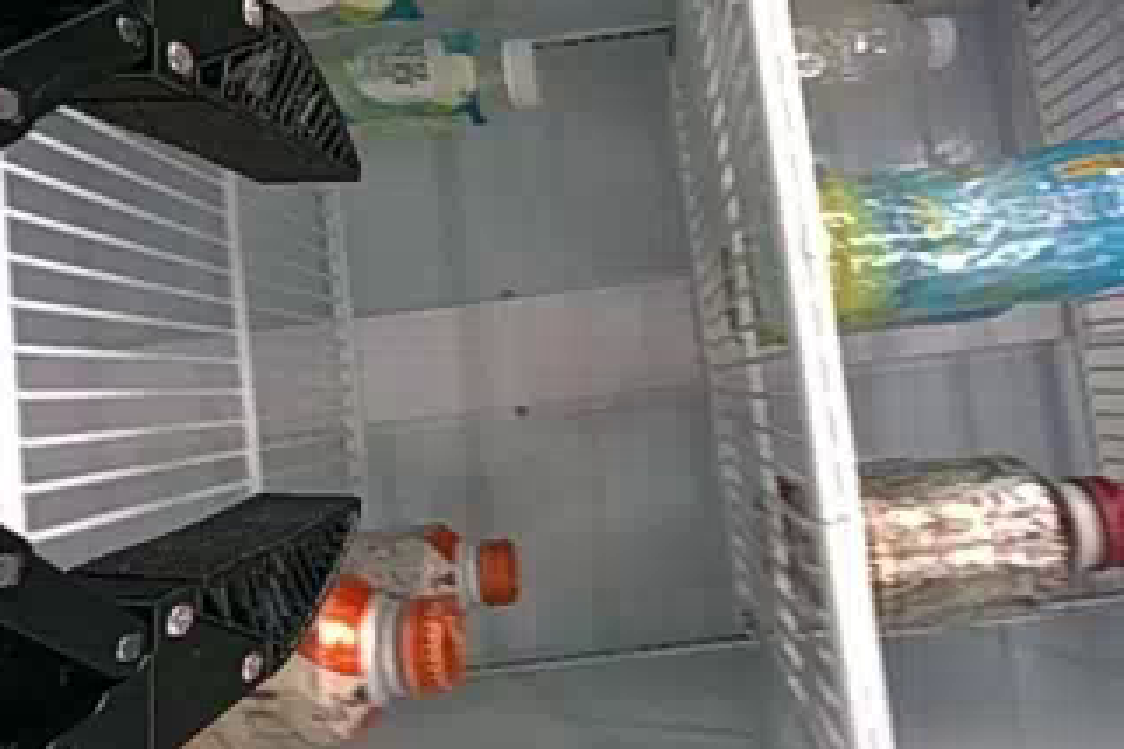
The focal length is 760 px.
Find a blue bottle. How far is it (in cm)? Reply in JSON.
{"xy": [1055, 225], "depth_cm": 29.5}
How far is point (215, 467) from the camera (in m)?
0.417
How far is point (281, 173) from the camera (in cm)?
16.4
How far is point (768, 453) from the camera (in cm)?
39.8
